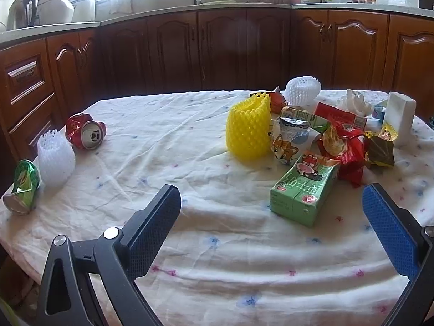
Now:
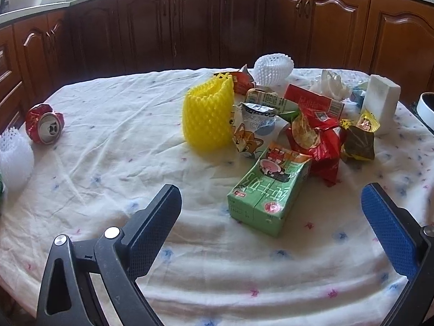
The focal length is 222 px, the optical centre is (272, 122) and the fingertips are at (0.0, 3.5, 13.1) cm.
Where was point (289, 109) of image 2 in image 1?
[319, 124]
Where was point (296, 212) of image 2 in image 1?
[328, 207]
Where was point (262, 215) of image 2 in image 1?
[300, 205]
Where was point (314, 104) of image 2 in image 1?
[341, 119]
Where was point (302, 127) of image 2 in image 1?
[332, 138]
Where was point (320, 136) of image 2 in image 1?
[347, 143]
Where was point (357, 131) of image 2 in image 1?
[379, 141]
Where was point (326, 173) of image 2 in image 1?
[352, 177]
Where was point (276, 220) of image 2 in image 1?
[313, 209]
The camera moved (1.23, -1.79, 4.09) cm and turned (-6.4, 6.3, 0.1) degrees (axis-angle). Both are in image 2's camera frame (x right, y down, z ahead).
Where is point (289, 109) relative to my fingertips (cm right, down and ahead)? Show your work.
Match in image 1: (319, 124)
Lens distortion: small
With the camera's turn undone = (319, 124) rotated by (6.4, -6.3, -0.1) degrees = (294, 99)
Parallax in y = 99 − 109 = -10 px
Pixels from centre = 99 − 122 = -23 px
Depth = (focal length × move down − pixels from centre × move ahead) ÷ parallax = (222 × (-1.79) − (-23) × 4.09) ÷ (-10) = (-397.38 − (-94.07)) ÷ (-10) = -303.31 ÷ (-10) = 30.3 cm
Right of the camera = (x − centre x) × depth ÷ focal length = (289 − 272) × 30.3 ÷ 222 = 2.3 cm
Down from the camera = (y − centre y) × depth ÷ focal length = (109 − 122) × 30.3 ÷ 222 = -1.8 cm
Offset = (right, down, depth) − fingertips = (2.3, -1.8, 30.3) − (0.0, 3.5, 13.1) = (2.3, -5.3, 17.2) cm
Between the fingers? no
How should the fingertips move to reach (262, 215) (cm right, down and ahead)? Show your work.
Match in image 1: (300, 205)
Lens distortion: small
With the camera's turn undone = (300, 205) rotated by (6.4, -6.3, -0.1) degrees = (275, 177)
Parallax in y = 177 − 215 = -38 px
Pixels from centre = 177 − 122 = 55 px
Depth = (focal length × move down − pixels from centre × move ahead) ÷ parallax = (222 × (-1.79) − 55 × 4.09) ÷ (-38) = (-397.38 − 224.95) ÷ (-38) = -622.33 ÷ (-38) = 16.4 cm
Right of the camera ≈ -0.8 cm
Down from the camera ≈ 7.3 cm
Offset = (right, down, depth) − fingertips = (-0.8, 7.3, 16.4) − (0.0, 3.5, 13.1) = (-0.8, 3.8, 3.3) cm
Between the fingers? no
